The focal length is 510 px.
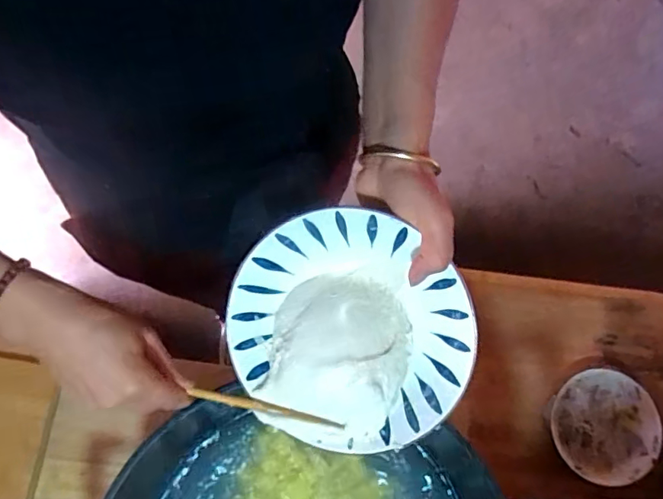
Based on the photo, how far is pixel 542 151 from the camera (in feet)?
5.424

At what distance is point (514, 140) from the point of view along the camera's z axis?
168.3cm

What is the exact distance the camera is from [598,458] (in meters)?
0.831

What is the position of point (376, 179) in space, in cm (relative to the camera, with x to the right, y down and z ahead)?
(3.5, -5.3, 39.1)

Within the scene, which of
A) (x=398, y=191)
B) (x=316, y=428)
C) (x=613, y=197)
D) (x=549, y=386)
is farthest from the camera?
(x=613, y=197)

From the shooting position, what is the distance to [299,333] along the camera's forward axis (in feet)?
1.360

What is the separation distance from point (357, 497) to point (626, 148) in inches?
62.35

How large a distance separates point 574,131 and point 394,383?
4.956ft

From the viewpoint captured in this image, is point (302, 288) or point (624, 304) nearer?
point (302, 288)

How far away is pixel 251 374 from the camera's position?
426 mm

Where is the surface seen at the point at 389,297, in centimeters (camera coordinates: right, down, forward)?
(4.9, 4.0, 43.2)

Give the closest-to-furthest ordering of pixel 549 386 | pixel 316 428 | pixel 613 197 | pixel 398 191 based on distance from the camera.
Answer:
pixel 398 191 → pixel 316 428 → pixel 549 386 → pixel 613 197

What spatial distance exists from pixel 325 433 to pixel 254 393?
0.219 feet

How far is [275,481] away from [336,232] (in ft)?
0.920

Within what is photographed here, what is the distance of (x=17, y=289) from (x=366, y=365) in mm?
250

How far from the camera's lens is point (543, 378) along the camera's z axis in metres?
0.903

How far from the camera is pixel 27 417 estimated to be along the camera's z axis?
2.106ft

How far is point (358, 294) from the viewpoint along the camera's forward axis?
1.404ft

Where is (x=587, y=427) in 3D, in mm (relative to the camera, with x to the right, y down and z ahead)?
(426, 296, 842)

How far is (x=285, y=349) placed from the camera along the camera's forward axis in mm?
415

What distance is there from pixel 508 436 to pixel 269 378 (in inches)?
25.14

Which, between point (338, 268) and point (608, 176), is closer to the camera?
point (338, 268)

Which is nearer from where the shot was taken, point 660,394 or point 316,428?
point 316,428
